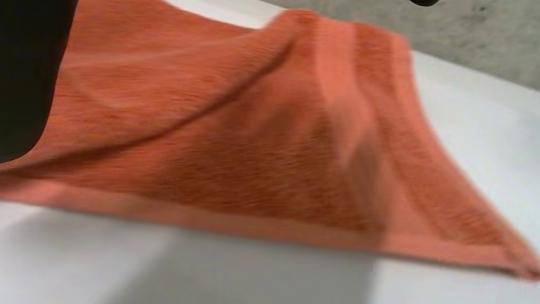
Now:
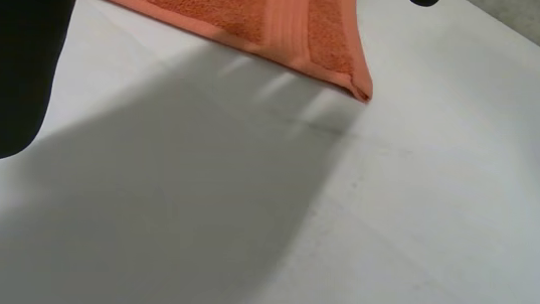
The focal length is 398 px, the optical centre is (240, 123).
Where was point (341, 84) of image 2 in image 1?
[498, 264]
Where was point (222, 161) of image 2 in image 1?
out of view
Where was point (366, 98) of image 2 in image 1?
[536, 276]
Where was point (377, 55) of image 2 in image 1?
[492, 190]
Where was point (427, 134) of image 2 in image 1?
out of view
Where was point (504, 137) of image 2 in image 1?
out of view
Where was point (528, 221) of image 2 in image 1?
out of view
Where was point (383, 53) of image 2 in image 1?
[495, 184]
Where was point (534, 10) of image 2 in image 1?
out of view
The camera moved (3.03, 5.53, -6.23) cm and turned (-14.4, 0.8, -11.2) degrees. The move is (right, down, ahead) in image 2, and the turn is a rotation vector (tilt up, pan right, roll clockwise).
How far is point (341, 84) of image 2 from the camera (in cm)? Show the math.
In image 1: (498, 264)
Lens distortion: small
With the camera's turn undone = (498, 264) rotated by (14.4, -0.8, 11.2) degrees = (453, 201)
Shift in y = 201 - 84 = 117 px
Pixels from centre = 201 - 123 = 78 px
Depth = (focal length * move down - pixels from centre * move ahead) / shift = (398 * 5.53 - 78 * (-6.23)) / 117 = (2200.94 - (-485.94)) / 117 = 2686.88 / 117 = 23.0 cm
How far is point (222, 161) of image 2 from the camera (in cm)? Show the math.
In image 1: out of view, so can't triangulate
Estimated depth ≈ 16.2 cm
